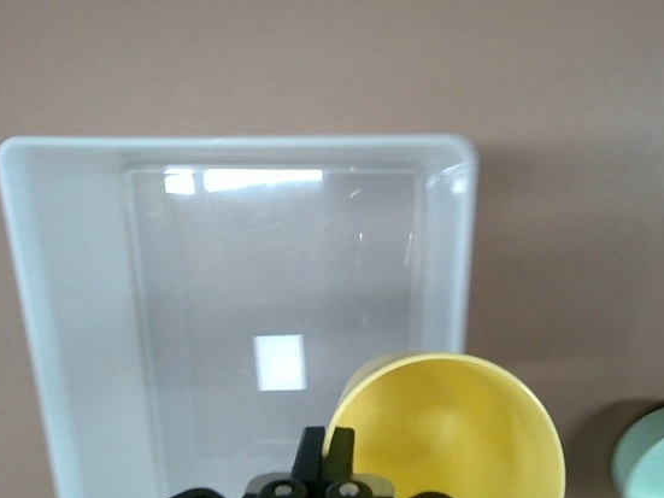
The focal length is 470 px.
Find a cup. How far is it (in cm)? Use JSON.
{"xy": [445, 422], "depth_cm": 21.5}
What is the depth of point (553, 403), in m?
0.37
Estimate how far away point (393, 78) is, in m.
0.31
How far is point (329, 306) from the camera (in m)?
0.35
